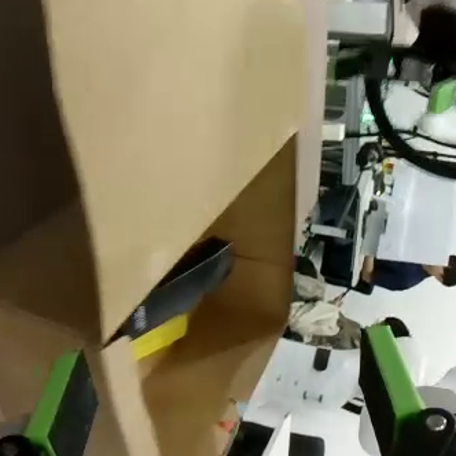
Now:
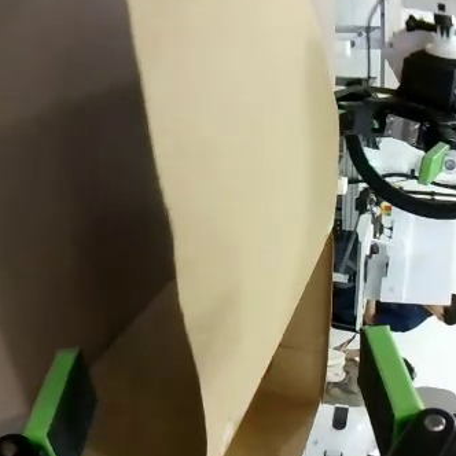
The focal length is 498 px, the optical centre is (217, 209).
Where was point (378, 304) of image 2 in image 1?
[375, 261]
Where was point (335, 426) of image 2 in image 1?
[316, 367]
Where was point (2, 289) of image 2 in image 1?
out of view
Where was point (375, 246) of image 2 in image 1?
[374, 202]
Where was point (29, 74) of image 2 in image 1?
out of view
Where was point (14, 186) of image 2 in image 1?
out of view
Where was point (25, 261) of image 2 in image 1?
out of view
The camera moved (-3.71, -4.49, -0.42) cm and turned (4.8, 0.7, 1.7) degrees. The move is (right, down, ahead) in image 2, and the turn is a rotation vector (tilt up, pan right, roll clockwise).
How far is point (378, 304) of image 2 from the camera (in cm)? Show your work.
Same point in image 1: (375, 261)
Lens distortion: too large to triangulate
Depth ≈ 267.7 cm
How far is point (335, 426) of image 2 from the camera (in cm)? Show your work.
Same point in image 1: (316, 367)
Lens distortion: too large to triangulate
Depth ≈ 79.2 cm
